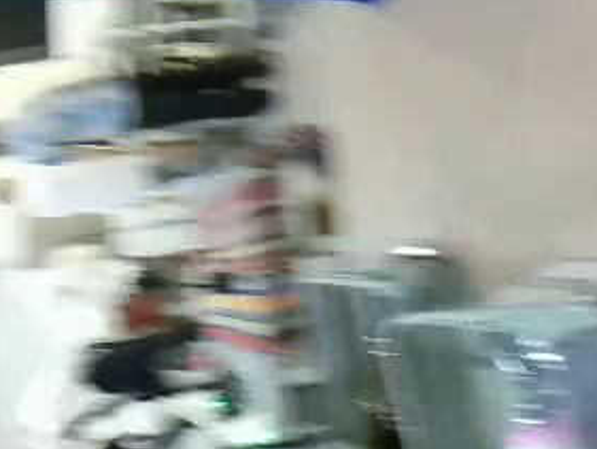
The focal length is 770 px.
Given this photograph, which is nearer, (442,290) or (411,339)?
(411,339)

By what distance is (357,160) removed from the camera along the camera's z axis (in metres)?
0.95

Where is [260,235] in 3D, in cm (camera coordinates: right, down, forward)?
(-10.9, 2.8, 216.8)

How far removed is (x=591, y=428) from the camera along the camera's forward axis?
0.52 meters

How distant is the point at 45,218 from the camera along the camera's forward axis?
506.6cm

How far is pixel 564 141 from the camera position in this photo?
1.764ft

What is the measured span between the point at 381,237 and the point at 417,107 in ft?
0.62

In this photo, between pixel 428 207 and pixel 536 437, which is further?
pixel 428 207

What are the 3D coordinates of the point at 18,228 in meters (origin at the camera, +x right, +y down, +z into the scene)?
(-2.082, -0.023, 5.457)

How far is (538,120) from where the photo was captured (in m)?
0.57

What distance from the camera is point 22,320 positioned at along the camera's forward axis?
540.8 centimetres

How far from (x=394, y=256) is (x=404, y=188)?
0.293ft

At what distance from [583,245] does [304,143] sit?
1766 mm

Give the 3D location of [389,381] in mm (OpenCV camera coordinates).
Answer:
(108, 188, 901)

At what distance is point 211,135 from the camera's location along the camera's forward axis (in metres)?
4.91

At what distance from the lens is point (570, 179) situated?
1.752 ft

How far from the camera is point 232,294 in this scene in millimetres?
2447

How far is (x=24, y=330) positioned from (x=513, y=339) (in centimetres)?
532.4

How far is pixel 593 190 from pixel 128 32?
4898mm

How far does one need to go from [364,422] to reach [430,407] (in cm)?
33.4

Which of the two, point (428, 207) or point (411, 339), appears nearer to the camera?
point (411, 339)
